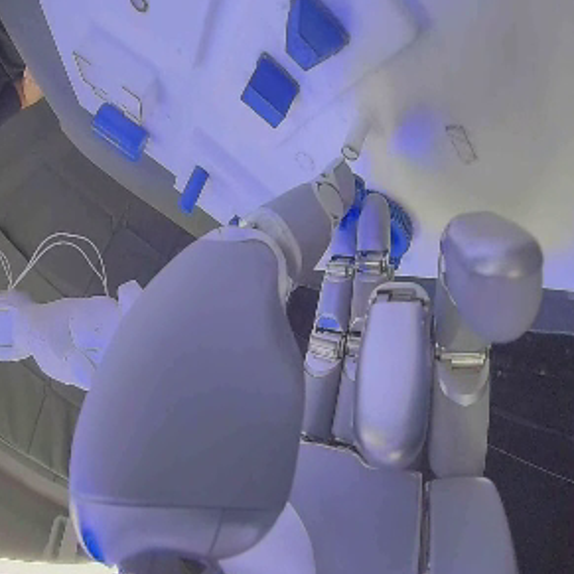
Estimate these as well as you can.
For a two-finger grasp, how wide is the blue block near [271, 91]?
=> The real width of the blue block near [271, 91] is roughly 2.1 cm.
